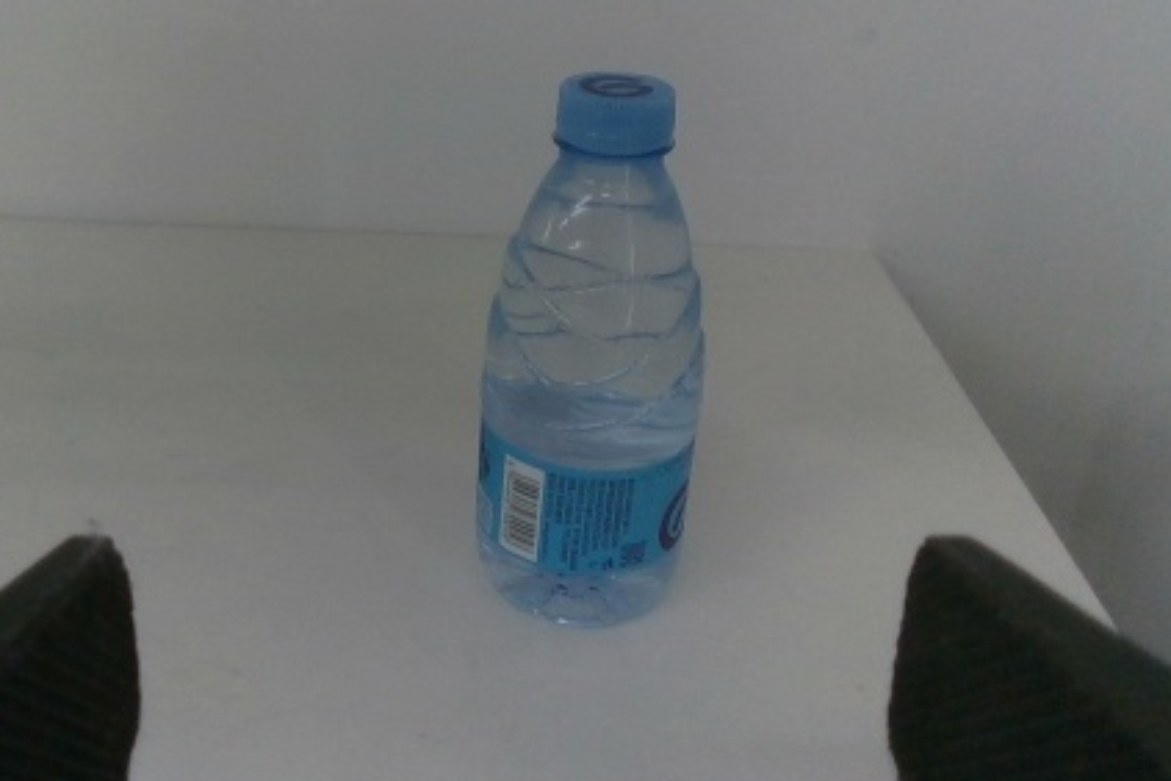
the bottle @ column 596, row 314 broader than 4 centimetres yes
Could a parallel gripper set to 1.4 centimetres close around the blue cap @ column 613, row 106? no
From end to end, how long is the bottle @ column 596, row 314, in cm? approximately 16.3 centimetres
How far does the bottle @ column 596, row 314 lie from the point of view of this shot, in cm? approximately 34.5 centimetres
What is the direct line distance between the bottle @ column 596, row 314 and the blue cap @ column 613, row 106, in cm? approximately 5.7 centimetres
